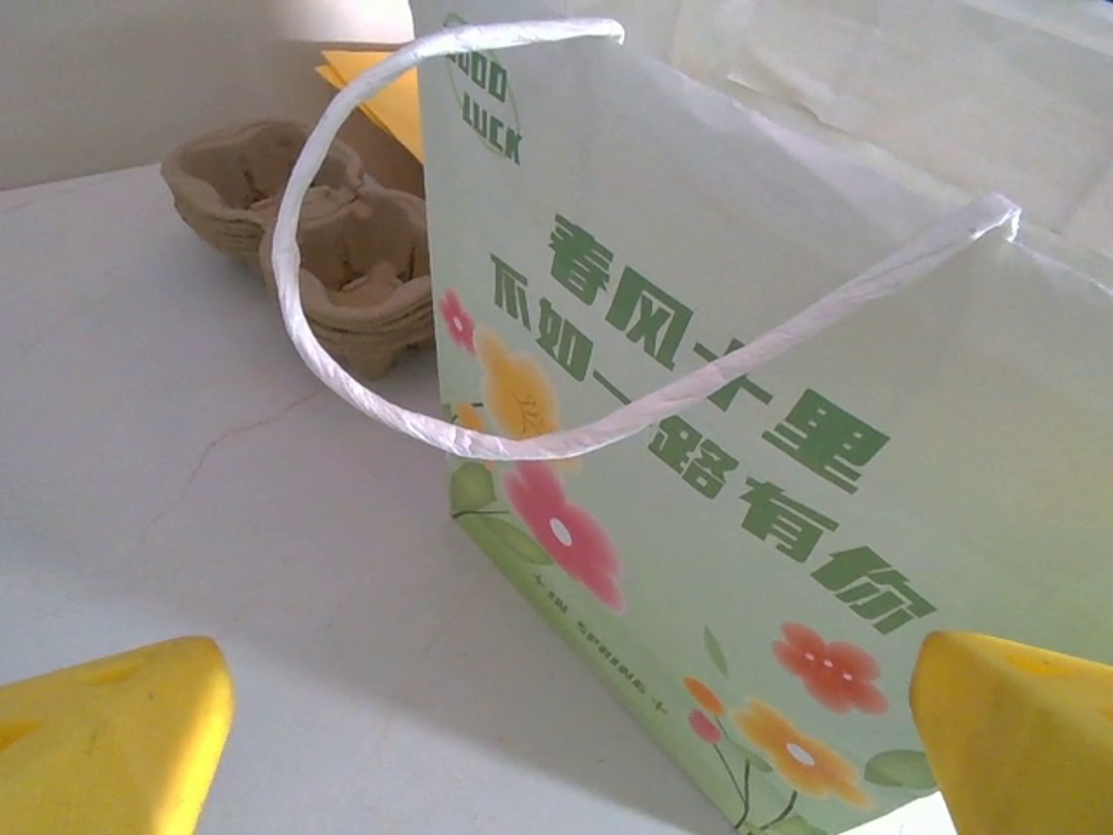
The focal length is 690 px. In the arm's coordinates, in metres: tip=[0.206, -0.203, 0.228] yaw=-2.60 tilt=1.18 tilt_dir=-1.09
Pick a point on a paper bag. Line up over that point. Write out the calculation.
Paper bag: at (748, 280)
Spot straight below the gripper: below the image
Gap right in the image ≈ 0.030 m
Gap up in the image ≈ 0.062 m
Image right, in the arm's axes = (cos(yaw), sin(yaw)) = (cos(-2.60), sin(-2.60)) = (-0.857, -0.516)
Image up, in the arm's axes = (-sin(yaw), cos(yaw)) = (0.516, -0.857)
Move = gap right × image right + gap up × image up = 0.030 × (-0.857, -0.516) + 0.062 × (0.516, -0.857) = (0.006, -0.069) m
Target = tip + move = (0.206, -0.203) + (0.006, -0.069) = (0.212, -0.272) m
Length of the move = √(0.006² + (-0.069)²) = 0.069 m
Lined up before moving (within 0.02 m)? 0.069 ≥ 0.02, so no
